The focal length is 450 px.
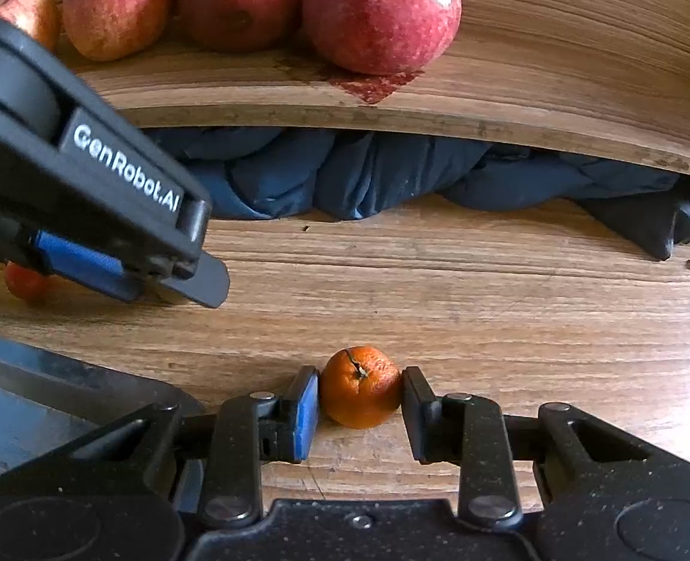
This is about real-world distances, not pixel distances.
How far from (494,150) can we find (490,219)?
39mm

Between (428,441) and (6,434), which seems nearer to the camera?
(428,441)

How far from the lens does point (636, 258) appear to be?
0.212 metres

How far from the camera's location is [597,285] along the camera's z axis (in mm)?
201

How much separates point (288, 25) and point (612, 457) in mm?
203

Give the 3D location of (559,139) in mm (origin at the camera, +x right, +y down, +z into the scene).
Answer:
(94, -62, 172)

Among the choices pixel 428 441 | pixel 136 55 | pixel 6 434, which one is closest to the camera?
pixel 428 441

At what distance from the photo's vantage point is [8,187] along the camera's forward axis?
0.069m

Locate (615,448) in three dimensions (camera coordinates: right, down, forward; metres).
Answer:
(0.051, 0.033, 0.070)

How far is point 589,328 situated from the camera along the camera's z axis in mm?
185

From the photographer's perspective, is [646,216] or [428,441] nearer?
[428,441]

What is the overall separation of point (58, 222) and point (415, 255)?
157 mm

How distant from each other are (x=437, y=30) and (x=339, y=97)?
0.162ft

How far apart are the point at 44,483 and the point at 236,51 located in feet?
0.637

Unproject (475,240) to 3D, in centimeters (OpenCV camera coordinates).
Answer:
(6.5, -2.0, 21.5)

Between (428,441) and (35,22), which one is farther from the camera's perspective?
(35,22)

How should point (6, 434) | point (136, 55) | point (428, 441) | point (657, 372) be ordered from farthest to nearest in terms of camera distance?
point (136, 55) > point (657, 372) > point (6, 434) > point (428, 441)

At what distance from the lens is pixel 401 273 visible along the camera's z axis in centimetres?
20.2

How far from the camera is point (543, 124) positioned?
169 millimetres

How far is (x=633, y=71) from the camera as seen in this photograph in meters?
0.213

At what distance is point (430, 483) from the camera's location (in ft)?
0.482

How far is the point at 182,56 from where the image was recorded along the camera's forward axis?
192 millimetres

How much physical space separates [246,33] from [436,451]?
0.181 metres
